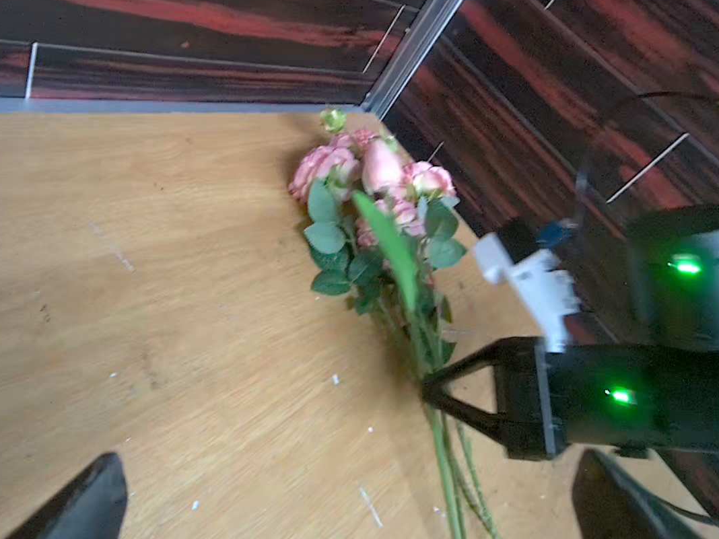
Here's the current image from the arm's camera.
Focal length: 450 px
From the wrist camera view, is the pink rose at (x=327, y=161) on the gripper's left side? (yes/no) yes
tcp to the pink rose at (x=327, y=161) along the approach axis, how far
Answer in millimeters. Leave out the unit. 386
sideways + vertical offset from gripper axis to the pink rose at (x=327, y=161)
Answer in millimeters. left: 14 and down: 79
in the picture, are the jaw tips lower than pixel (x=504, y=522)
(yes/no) no
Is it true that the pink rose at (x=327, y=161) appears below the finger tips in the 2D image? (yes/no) no
